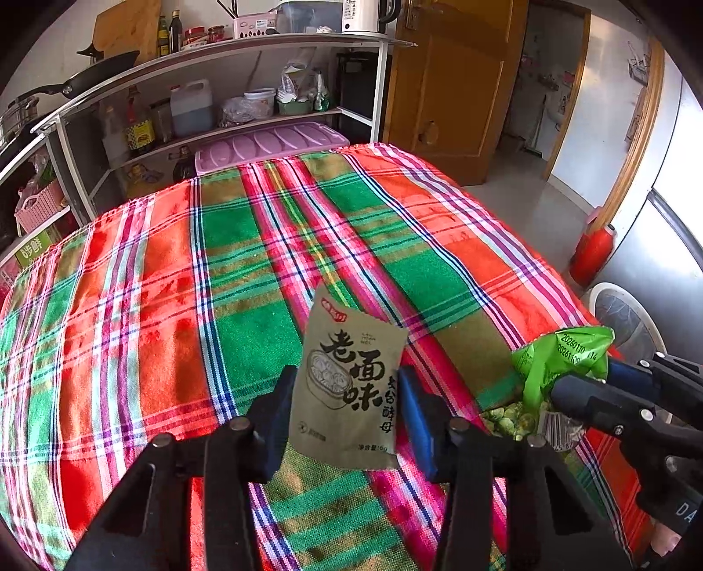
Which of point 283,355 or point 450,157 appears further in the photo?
point 450,157

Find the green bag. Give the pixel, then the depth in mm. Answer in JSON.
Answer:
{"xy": [558, 356], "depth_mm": 92}

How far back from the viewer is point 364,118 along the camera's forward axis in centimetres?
81.3

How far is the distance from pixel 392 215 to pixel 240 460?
19.3 centimetres

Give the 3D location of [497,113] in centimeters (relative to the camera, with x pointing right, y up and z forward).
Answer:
(78.8, 99.6, 100.1)

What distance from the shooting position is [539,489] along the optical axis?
1.71 inches

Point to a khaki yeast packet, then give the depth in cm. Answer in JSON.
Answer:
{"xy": [349, 387], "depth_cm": 10.6}

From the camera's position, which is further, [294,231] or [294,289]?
[294,231]

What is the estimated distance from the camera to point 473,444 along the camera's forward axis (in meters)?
0.065

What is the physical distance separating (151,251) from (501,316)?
249 millimetres

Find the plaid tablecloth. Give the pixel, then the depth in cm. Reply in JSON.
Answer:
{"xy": [246, 246], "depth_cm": 17.5}

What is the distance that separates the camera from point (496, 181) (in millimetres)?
1499

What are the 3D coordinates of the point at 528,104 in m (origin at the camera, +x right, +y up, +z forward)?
(2.059, 2.254, 1.921)

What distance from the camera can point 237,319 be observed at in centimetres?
13.8

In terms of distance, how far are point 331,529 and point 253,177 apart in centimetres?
27.4

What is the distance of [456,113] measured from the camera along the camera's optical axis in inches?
37.19

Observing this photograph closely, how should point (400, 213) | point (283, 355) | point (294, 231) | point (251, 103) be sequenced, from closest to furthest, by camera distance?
point (283, 355)
point (294, 231)
point (400, 213)
point (251, 103)

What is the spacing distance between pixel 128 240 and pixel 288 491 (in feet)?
0.739

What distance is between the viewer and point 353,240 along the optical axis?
0.183 m

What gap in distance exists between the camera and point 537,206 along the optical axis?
137.7 cm
